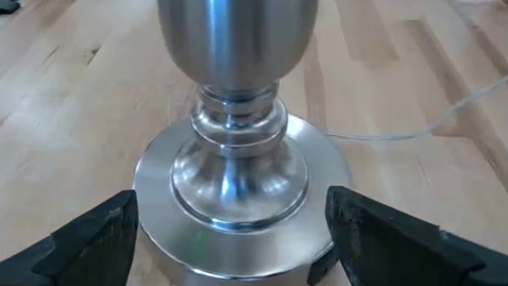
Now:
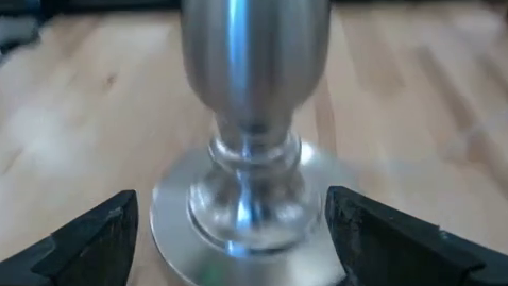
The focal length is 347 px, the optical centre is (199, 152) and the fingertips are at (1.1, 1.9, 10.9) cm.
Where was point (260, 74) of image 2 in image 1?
[245, 42]
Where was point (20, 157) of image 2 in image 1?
out of view
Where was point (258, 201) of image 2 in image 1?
[243, 174]
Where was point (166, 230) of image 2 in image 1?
[148, 205]
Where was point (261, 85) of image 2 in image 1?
[246, 54]
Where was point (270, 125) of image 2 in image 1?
[255, 96]
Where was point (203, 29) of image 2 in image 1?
out of view
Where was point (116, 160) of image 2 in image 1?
[99, 133]
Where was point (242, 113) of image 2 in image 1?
[225, 84]
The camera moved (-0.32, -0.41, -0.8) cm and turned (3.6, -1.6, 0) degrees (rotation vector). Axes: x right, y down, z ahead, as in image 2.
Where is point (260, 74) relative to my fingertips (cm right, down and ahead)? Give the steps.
Match in image 1: (245, 42)
Lens distortion: small
Corrected for the turn = (245, 42) rotated by (-3.6, 1.6, 0) degrees = (254, 65)
Shift in y = 65 - 74 = -9 px, too small to triangulate
Estimated depth ≈ 12.3 cm
Right of the camera = (x - centre x) · depth / focal length = (260 - 199) · 12.3 / 347 = 2.2 cm
Down from the camera = (y - centre y) · depth / focal length = (74 - 152) · 12.3 / 347 = -2.8 cm
From the fingertips = (right, down, depth) - fingertips = (2.2, -2.8, 12.3) - (1.1, 1.9, 10.9) = (1.1, -4.7, 1.4) cm
Would the fingertips close on that exact spot? no
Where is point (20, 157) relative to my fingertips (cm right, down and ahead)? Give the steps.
Match in image 1: out of view, so can't triangulate
Estimated depth ≈ 30.5 cm
Right of the camera = (x - centre x) · depth / focal length = (20 - 199) · 30.5 / 347 = -15.7 cm
Down from the camera = (y - centre y) · depth / focal length = (157 - 152) · 30.5 / 347 = 0.4 cm
From the fingertips = (right, down, depth) - fingertips = (-15.7, 0.4, 30.5) - (1.1, 1.9, 10.9) = (-16.8, -1.5, 19.6) cm
Would the fingertips close on that exact spot? no
